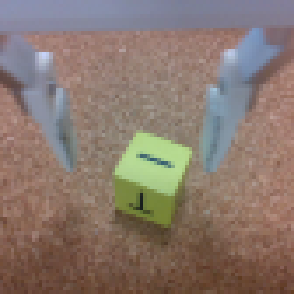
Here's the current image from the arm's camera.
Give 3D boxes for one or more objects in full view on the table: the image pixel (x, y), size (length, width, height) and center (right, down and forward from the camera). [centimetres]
yellow cube: [152, 169]; [3.5, 3.5, 3.7]; [0.4, 1.9, 21.1] cm

